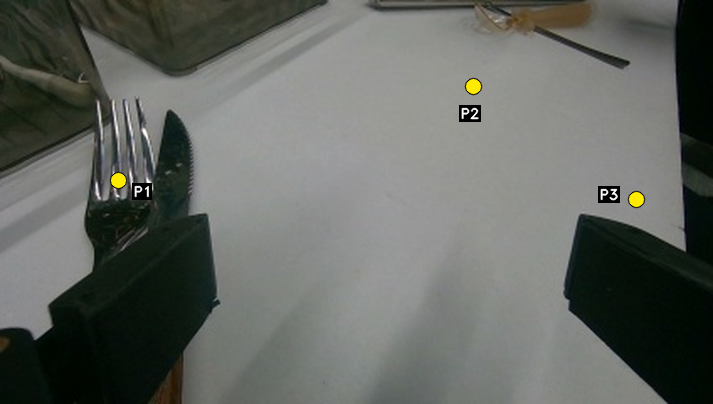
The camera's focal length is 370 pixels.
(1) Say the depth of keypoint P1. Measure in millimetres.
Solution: Looks like 150 mm.
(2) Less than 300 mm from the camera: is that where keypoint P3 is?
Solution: Yes.
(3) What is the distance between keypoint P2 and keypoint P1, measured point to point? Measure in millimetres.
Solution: Estimated: 207 mm.
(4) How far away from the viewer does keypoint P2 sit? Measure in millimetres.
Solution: Depth: 239 mm.
